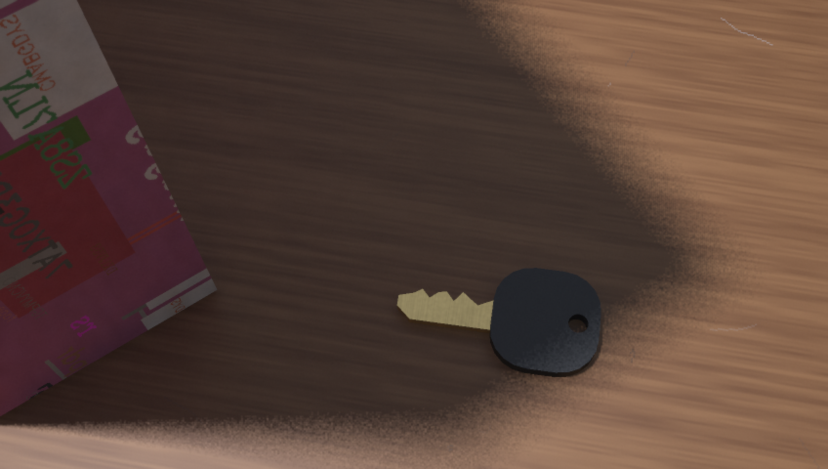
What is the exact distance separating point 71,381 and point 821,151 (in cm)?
16.7

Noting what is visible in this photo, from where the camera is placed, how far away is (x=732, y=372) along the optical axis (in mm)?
212

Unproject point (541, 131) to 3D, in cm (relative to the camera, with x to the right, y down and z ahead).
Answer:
(2.8, -2.3, 23.6)

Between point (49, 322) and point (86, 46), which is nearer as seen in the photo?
point (86, 46)

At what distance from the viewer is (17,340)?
0.623 ft

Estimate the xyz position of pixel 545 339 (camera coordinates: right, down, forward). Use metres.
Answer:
(0.026, 0.021, 0.212)

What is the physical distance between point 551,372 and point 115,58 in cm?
12.4

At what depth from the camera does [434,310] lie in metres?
0.21

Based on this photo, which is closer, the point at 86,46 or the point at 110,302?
the point at 86,46

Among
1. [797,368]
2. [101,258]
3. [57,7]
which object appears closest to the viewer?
[57,7]

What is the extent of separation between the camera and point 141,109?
0.787 feet

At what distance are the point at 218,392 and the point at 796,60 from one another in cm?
14.9

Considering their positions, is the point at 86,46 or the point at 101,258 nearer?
the point at 86,46

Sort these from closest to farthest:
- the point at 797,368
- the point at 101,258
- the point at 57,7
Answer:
the point at 57,7 → the point at 101,258 → the point at 797,368

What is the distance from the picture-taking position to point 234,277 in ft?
0.73

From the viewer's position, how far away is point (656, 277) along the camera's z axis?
22.1cm

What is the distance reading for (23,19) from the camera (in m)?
0.13

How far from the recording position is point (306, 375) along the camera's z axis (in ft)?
0.70

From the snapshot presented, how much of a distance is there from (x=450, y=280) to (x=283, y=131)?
52mm

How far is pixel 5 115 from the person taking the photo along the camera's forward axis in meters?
0.14

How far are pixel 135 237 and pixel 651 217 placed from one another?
108 millimetres

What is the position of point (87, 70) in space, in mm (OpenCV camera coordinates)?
(-45, -22, 144)
